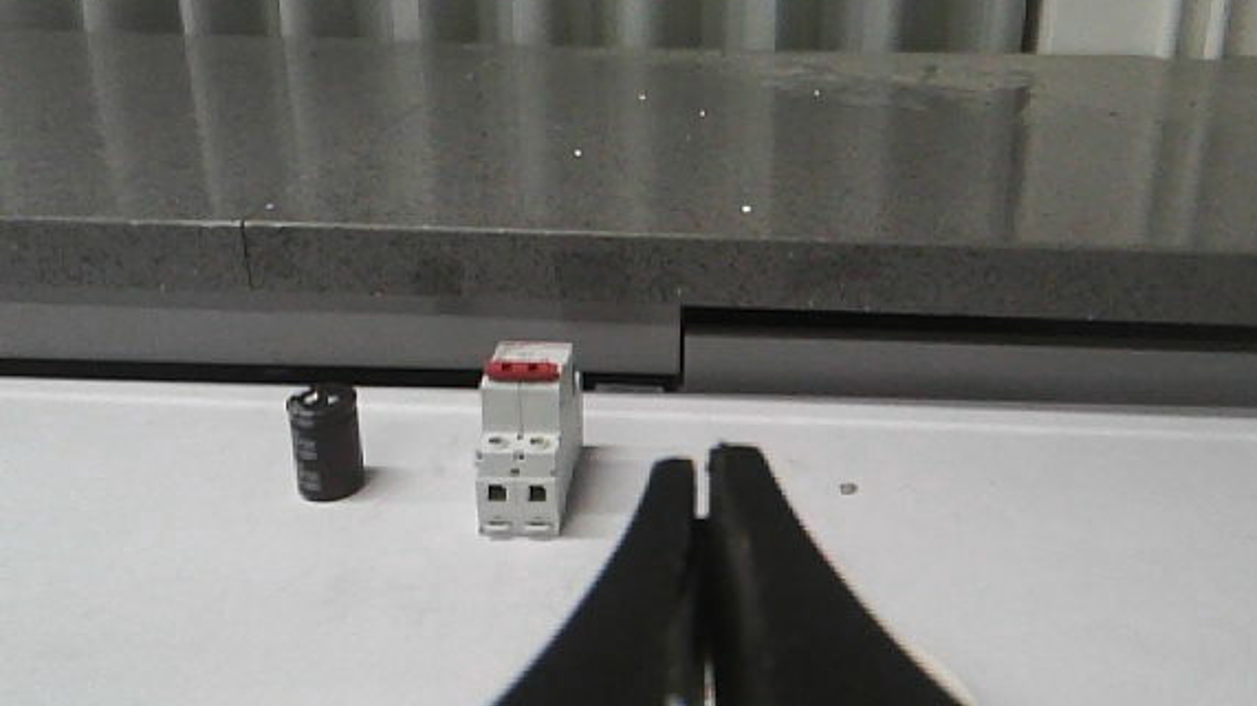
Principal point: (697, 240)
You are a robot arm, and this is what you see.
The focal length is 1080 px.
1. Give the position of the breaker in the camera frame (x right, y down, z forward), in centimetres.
(-7.1, 6.4, 46.6)
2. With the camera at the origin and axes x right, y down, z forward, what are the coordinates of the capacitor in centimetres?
(-16.7, 7.5, 48.2)
